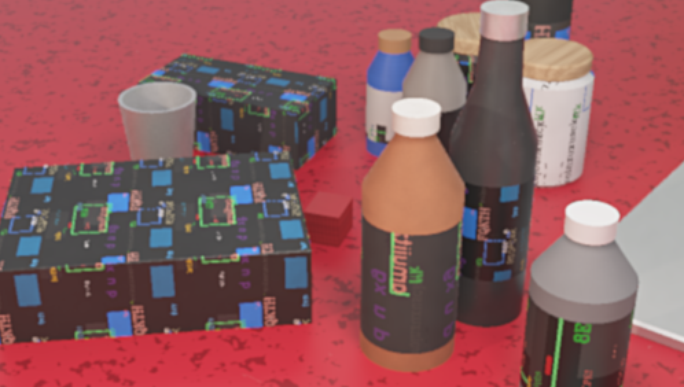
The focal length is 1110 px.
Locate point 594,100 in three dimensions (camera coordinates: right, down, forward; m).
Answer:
(0.261, -0.096, 1.172)

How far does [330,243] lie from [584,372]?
280 mm

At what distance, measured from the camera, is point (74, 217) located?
32.34 inches

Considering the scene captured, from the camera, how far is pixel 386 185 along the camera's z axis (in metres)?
0.709

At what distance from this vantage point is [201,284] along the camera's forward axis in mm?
782

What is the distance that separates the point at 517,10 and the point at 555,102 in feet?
0.808

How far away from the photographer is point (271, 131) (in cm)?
102.1

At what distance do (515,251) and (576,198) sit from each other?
8.59 inches

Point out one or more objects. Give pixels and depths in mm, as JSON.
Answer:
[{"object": "jar", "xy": [558, 106], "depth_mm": 957}, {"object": "bottle", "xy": [578, 321], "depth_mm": 670}, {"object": "block", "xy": [328, 218], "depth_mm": 898}]

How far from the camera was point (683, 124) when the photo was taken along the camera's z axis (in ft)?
3.678

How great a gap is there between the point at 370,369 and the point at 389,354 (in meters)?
0.018

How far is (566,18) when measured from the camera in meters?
1.048

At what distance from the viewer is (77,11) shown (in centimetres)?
143.3

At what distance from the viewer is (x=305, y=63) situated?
1267 mm

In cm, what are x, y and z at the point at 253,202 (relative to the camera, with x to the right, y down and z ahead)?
(-6.8, 0.7, 84.3)
